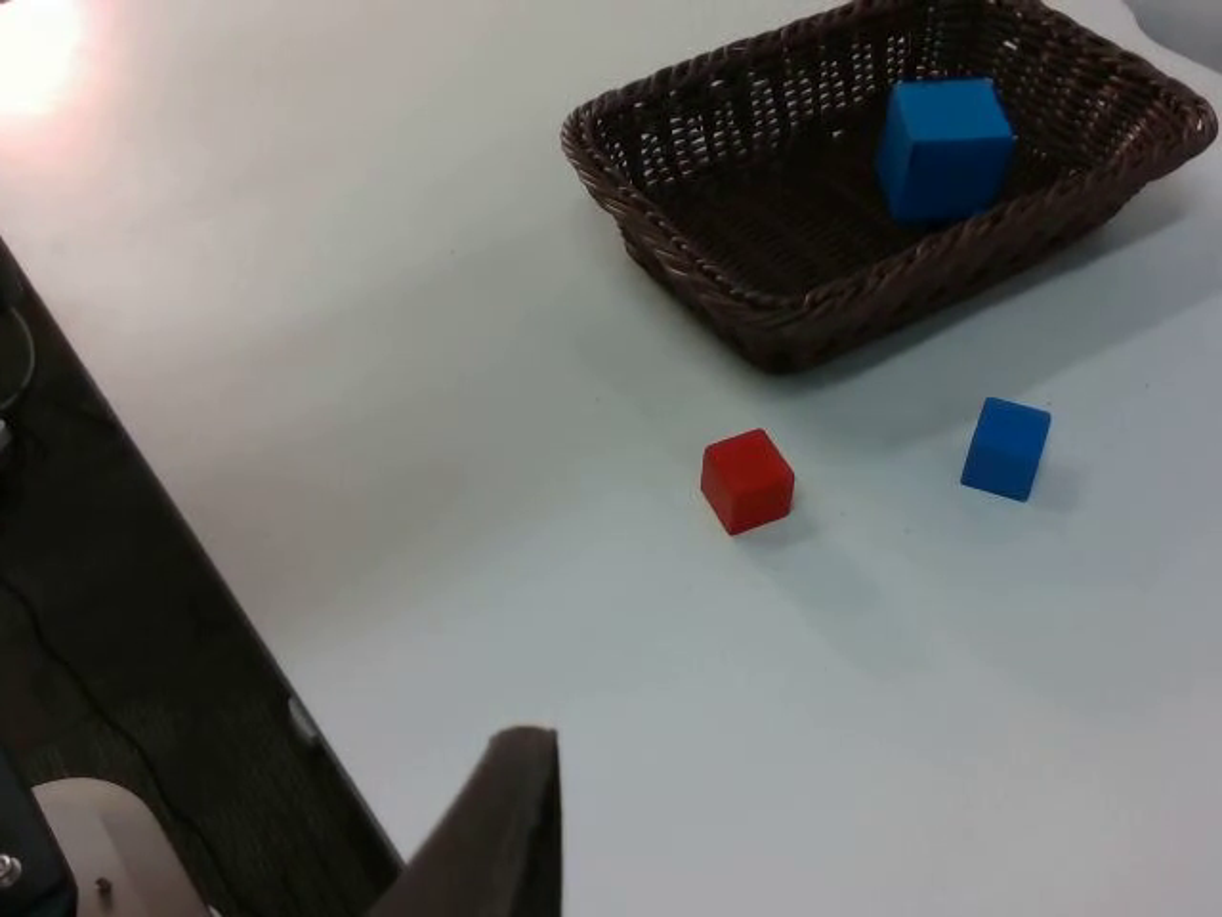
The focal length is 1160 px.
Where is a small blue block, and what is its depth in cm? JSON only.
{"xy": [1012, 430], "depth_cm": 49.3}
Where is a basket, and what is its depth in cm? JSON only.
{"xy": [728, 163], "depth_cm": 63.8}
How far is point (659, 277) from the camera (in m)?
0.593
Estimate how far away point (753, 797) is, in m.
0.414
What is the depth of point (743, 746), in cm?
42.8
